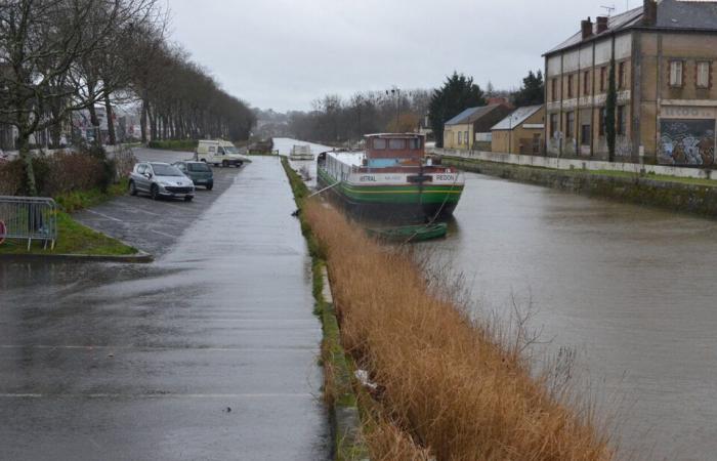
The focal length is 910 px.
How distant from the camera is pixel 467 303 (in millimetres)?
14602

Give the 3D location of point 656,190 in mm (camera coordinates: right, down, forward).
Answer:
(13233, -1799, 40406)

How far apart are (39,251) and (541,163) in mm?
48350

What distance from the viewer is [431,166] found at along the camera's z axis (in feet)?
120

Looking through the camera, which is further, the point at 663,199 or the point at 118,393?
the point at 663,199

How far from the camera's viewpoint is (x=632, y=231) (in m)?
32.2

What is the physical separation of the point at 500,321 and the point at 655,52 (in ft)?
155

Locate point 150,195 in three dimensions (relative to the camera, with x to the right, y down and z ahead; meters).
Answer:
(-8.22, -1.39, 35.84)

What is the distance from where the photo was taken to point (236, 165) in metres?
70.2

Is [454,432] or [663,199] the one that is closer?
[454,432]

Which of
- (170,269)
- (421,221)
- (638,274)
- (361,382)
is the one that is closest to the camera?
(361,382)

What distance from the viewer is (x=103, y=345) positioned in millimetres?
10438

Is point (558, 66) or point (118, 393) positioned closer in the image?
point (118, 393)

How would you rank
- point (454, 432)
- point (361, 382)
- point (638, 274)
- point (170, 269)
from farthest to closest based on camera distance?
point (638, 274), point (170, 269), point (361, 382), point (454, 432)

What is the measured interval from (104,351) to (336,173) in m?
32.0

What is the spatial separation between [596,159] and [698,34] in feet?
33.2

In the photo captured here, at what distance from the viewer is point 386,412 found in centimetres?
722

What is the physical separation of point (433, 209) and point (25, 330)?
2419 cm

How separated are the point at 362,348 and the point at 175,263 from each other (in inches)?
368

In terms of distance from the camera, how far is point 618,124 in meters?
57.9

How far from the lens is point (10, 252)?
1775cm

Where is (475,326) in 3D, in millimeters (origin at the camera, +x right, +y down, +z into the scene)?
(1444, 1179, 11188)

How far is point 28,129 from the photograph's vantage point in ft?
63.3
